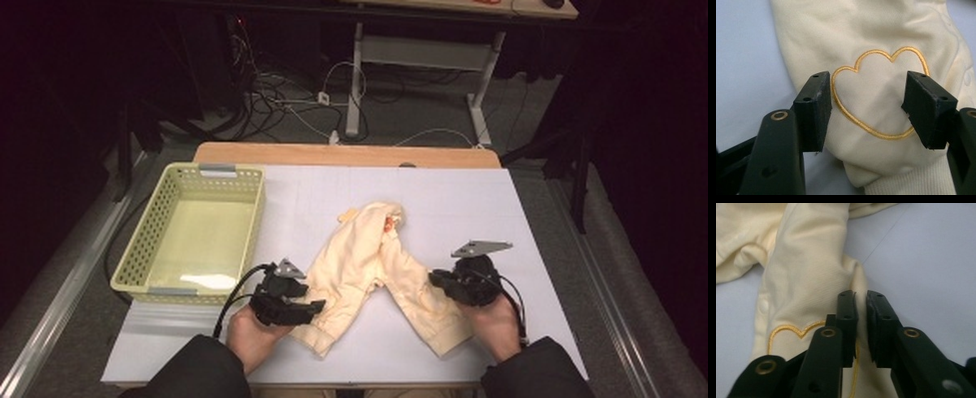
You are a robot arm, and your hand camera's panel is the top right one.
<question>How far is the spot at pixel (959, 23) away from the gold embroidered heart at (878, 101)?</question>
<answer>4.8 in.</answer>
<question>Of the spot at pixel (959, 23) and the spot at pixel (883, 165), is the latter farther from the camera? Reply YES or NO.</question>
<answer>NO.</answer>
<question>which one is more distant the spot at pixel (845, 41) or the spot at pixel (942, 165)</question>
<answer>The spot at pixel (845, 41).</answer>
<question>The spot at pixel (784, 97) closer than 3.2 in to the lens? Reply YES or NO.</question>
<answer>NO.</answer>
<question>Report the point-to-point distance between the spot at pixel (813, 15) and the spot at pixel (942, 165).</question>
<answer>4.9 in.</answer>
